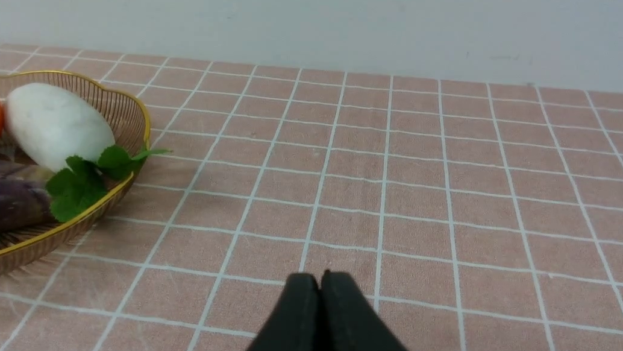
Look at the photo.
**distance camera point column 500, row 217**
382 mm

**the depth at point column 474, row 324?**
304 mm

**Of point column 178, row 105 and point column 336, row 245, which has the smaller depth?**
point column 336, row 245

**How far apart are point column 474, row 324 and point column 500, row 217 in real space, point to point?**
103 mm

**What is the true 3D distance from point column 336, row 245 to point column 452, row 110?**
223 mm

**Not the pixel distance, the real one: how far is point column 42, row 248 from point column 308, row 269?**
154 mm

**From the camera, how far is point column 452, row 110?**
512 mm

